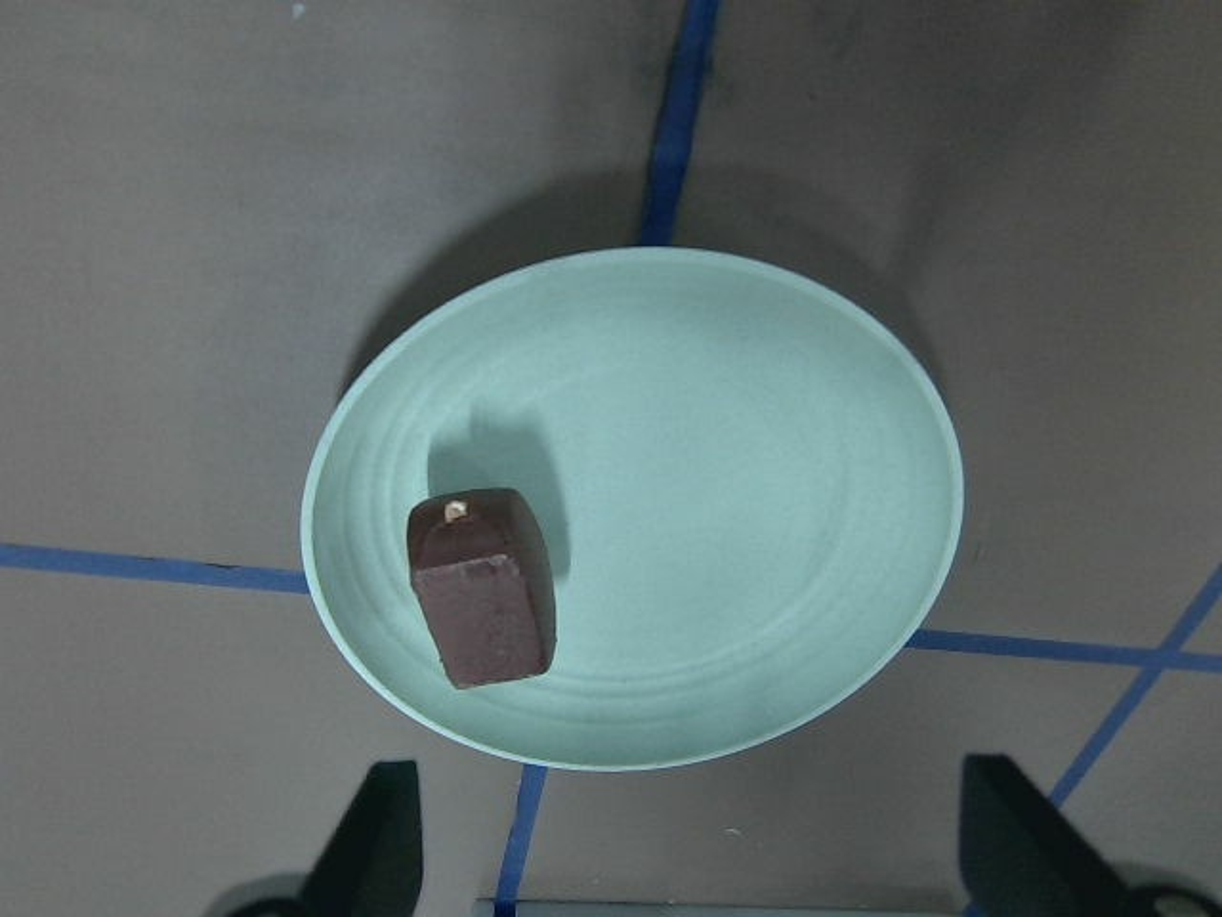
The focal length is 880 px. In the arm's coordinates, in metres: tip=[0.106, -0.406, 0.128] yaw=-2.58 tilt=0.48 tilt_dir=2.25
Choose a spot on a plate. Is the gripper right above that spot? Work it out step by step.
Plate: at (728, 447)
Spot straight below the gripper: (630, 420)
Offset right in the picture ≈ 0.031 m
Offset up in the picture ≈ -0.011 m
Picture right, in the arm's axes = (cos(yaw), sin(yaw)) = (cos(-2.58), sin(-2.58)) = (-0.846, -0.533)
Picture up, in the arm's axes = (-sin(yaw), cos(yaw)) = (0.533, -0.846)
Move = offset right × picture right + offset up × picture up = 0.031 × (-0.846, -0.533) + (-0.011) × (0.533, -0.846) = (-0.032, -0.007) m
New position = tip + move = (0.106, -0.406) + (-0.032, -0.007) = (0.074, -0.413) m
Length of the move = √((-0.032)² + (-0.007)²) = 0.033 m
Lined up (within 0.02 m)? 0.033 ≥ 0.02, so no
